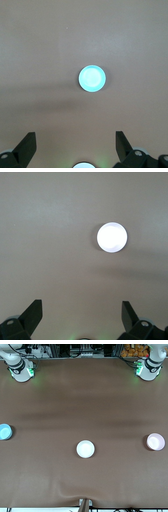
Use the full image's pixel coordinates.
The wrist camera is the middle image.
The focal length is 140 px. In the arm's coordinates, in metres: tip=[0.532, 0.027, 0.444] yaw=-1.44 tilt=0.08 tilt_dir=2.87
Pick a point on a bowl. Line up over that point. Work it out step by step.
Bowl: pixel (112, 237)
Spot straight below the gripper: (91, 255)
Gap right in the picture ≈ 0.089 m
Gap up in the picture ≈ 0.076 m
Picture right, in the arm's axes = (cos(yaw), sin(yaw)) = (cos(-1.44), sin(-1.44)) = (0.130, -0.991)
Picture up, in the arm's axes = (-sin(yaw), cos(yaw)) = (0.991, 0.130)
Move = gap right × picture right + gap up × picture up = 0.089 × (0.130, -0.991) + 0.076 × (0.991, 0.130) = (0.087, -0.078) m
Target = tip + move = (0.532, 0.027) + (0.087, -0.078) = (0.619, -0.051) m
Distance to move = √(0.087² + (-0.078)²) = 0.117 m
Lined up before moving (within 0.02 m)? 0.117 ≥ 0.02, so no
